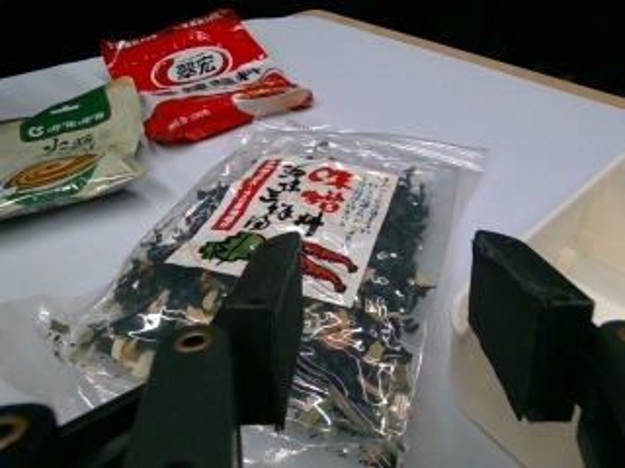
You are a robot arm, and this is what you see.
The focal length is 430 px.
Say the depth of the spot at column 51, row 285. Report lengths in inches. Answer: 10.1
Checking: how far is the spot at column 452, row 383 from my camera right now? Report lengths in inches. Answer: 7.0
Could you estimate how far the spot at column 135, row 174 is from the camera? Report lengths in inches. Answer: 12.0
camera to the spot at column 262, row 408 distance pls
Report lengths in inches. Answer: 3.0
Distance from the spot at column 208, row 293 to the spot at column 452, row 383? Report lengths in inches. Answer: 4.6
So how far away from us is the spot at column 208, row 293 in this picture? Report lengths in inches. Answer: 8.1
Out of the spot at column 442, row 260 and the spot at column 284, row 143, which is closer in? Answer: spot at column 442, row 260
Please estimate how far the spot at column 51, row 285 lies from the spot at column 284, row 143. Report lengths in inches. Answer: 6.9
